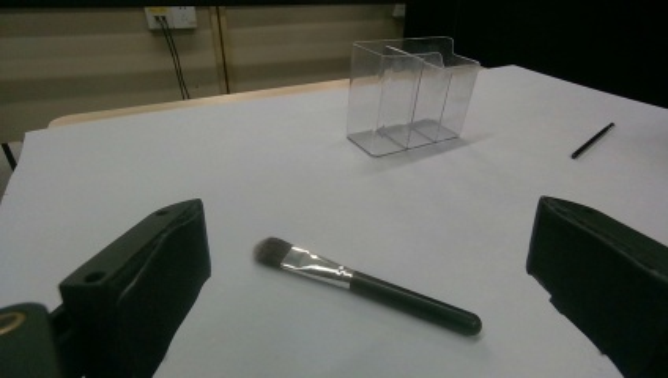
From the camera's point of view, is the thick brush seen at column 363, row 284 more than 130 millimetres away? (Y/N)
Y
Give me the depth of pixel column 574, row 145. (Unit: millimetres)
397 millimetres, roughly.
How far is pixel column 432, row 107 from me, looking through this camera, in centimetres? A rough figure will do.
It's roughly 35 centimetres from the lens.
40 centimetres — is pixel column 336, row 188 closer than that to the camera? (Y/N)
Y
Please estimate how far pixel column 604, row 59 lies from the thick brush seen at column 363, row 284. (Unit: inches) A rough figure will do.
About 40 inches, straight-line.
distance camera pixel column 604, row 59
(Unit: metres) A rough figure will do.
Somewhere near 0.86 metres.
